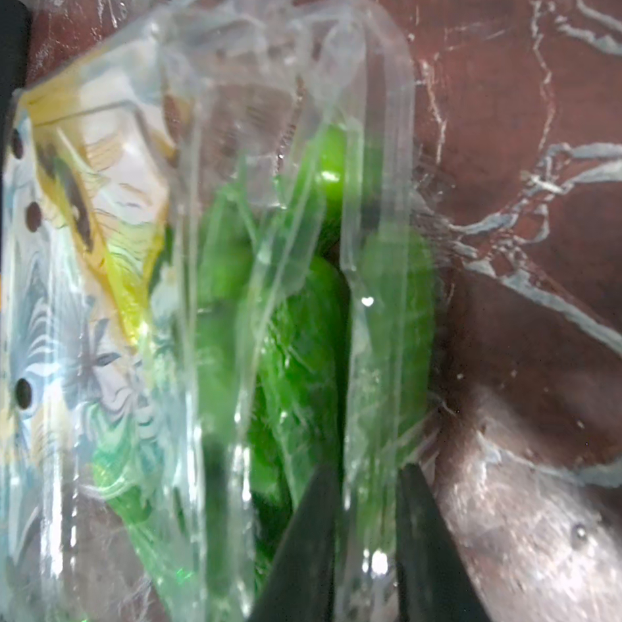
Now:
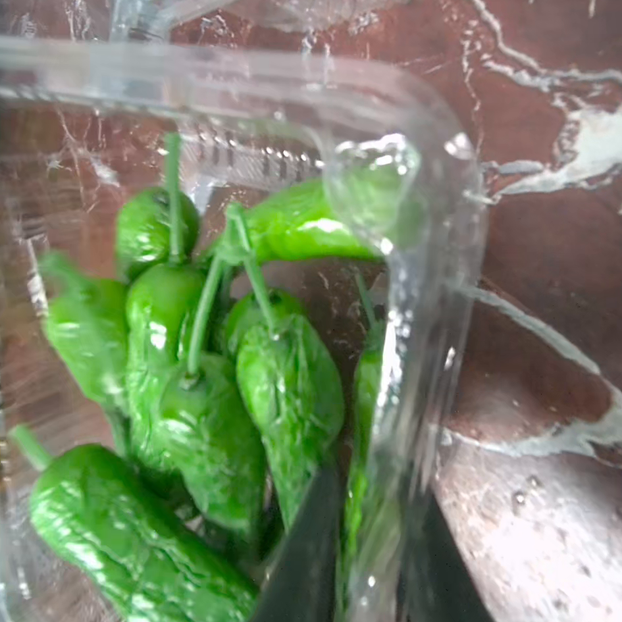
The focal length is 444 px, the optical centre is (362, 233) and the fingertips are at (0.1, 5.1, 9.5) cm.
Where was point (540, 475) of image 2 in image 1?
[606, 509]
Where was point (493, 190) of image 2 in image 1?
[563, 177]
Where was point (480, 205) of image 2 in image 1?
[547, 193]
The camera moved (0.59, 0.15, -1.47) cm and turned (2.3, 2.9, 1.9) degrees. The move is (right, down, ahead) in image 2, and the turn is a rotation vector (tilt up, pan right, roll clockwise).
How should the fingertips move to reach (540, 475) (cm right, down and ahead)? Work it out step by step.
Same point in image 1: (606, 509)
Lens distortion: small
Without the rotation = (606, 509) rotated by (-2.3, -2.9, -1.9) degrees = (592, 518)
Shift in x = 592 - 540 = 52 px
Pixels from centre = 592 - 362 = 230 px
Depth = (focal length · move right - pixels from centre · move ahead) / shift = (444 · 0.59 - 230 · (-1.47)) / 52 = (261.96 - (-338.1)) / 52 = 600.06 / 52 = 11.5 cm
Right of the camera ≈ 4.6 cm
Down from the camera ≈ 5.9 cm
Offset = (right, down, depth) - fingertips = (4.6, 5.9, 11.5) - (0.1, 5.1, 9.5) = (4.5, 0.8, 2.0) cm
Between the fingers? maybe
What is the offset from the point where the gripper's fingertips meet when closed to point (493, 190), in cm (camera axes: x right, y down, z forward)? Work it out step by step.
Same point in image 1: (563, 177)
Lens distortion: small
Without the rotation = (563, 177) rotated by (-2.3, -2.9, -1.9) degrees = (534, 190)
Shift in x = 534 - 493 = 41 px
Pixels from centre = 534 - 362 = 172 px
Depth = (focal length · move right - pixels from centre · move ahead) / shift = (444 · 0.59 - 172 · (-1.47)) / 41 = (261.96 - (-252.84)) / 41 = 514.8 / 41 = 12.6 cm
Right of the camera = (x - centre x) · depth / focal length = (493 - 362) · 12.6 / 444 = 3.7 cm
Down from the camera = (y - centre y) · depth / focal length = (190 - 233) · 12.6 / 444 = -1.2 cm
Offset = (right, down, depth) - fingertips = (3.7, -1.2, 12.6) - (0.1, 5.1, 9.5) = (3.6, -6.3, 3.1) cm
Between the fingers? no
